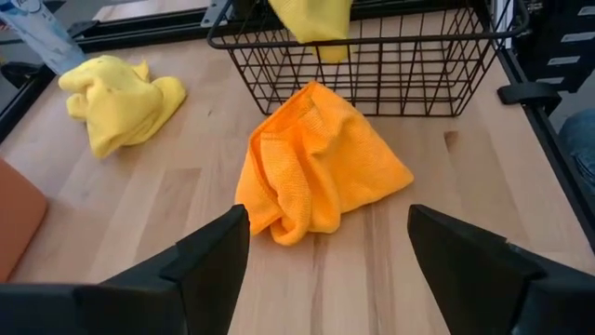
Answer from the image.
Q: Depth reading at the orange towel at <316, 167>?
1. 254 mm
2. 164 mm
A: 1.
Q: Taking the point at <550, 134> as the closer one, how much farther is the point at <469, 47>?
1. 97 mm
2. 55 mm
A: 1.
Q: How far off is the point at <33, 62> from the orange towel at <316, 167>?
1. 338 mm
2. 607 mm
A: 2.
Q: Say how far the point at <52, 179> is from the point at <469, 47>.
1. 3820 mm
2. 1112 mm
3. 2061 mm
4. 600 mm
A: 4.
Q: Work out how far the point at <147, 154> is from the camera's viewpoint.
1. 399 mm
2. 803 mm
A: 1.
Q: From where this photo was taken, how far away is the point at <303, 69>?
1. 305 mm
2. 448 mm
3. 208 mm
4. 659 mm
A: 2.
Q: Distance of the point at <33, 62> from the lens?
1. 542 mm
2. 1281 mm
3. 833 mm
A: 1.
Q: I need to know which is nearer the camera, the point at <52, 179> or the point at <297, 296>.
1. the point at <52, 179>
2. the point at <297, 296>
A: 2.
